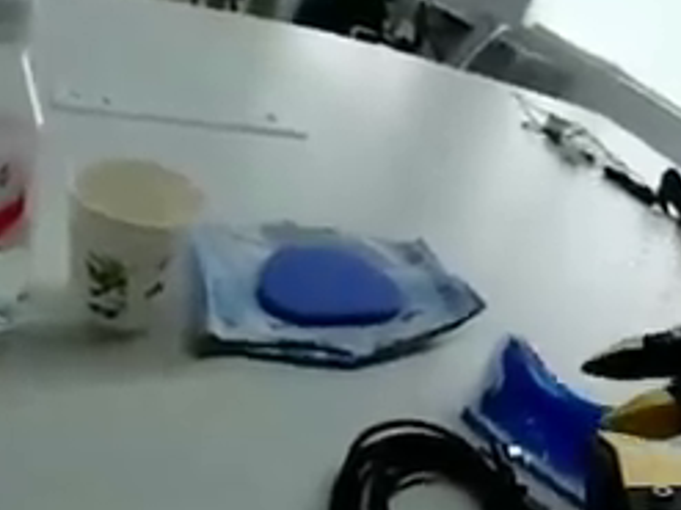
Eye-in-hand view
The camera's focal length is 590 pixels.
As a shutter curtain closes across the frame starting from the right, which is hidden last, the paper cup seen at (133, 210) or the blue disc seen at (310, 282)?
the paper cup

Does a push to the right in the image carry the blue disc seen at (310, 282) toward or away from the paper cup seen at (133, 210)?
away from

